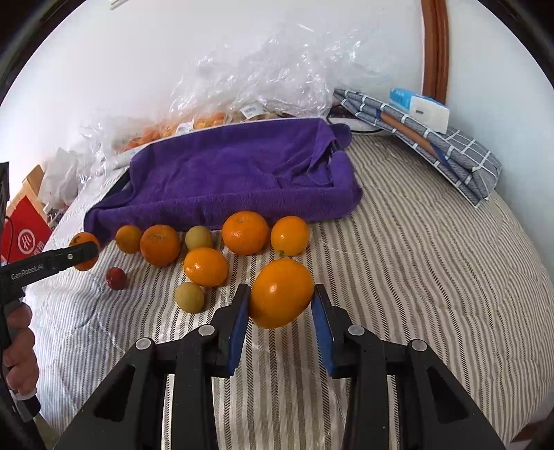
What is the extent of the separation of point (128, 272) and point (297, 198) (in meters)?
0.192

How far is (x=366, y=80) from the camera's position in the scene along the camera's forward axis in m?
0.355

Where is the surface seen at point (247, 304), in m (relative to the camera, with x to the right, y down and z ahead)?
(-0.016, 0.034, 0.100)

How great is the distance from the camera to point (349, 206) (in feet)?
0.626

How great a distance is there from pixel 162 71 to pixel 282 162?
0.445 metres

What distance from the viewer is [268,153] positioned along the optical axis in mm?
293

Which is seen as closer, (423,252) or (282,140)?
(423,252)

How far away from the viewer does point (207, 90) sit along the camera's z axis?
38.9 cm

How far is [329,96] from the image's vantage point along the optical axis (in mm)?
305

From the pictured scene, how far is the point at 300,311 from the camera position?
10.3 cm

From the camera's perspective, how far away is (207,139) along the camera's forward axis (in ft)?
1.085

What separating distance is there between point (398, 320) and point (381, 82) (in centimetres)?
53.2

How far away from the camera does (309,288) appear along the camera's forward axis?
0.105 meters

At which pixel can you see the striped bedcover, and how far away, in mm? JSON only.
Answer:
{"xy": [415, 277], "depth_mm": 153}

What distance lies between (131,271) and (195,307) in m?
0.104

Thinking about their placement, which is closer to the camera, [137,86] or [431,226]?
[431,226]

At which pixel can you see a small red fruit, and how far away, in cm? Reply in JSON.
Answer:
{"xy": [116, 278], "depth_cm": 16.3}

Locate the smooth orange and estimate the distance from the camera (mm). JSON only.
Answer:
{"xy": [280, 293], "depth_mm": 99}

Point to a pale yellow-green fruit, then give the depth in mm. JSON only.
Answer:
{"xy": [189, 297], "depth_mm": 144}

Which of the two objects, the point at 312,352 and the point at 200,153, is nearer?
the point at 312,352

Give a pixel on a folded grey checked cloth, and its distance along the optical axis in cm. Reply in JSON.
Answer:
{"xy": [432, 145], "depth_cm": 22.3}

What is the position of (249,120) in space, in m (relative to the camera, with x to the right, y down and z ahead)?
(-0.060, -0.219, 0.363)

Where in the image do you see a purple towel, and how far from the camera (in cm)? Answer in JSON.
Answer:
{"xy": [235, 173], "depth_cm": 26.7}
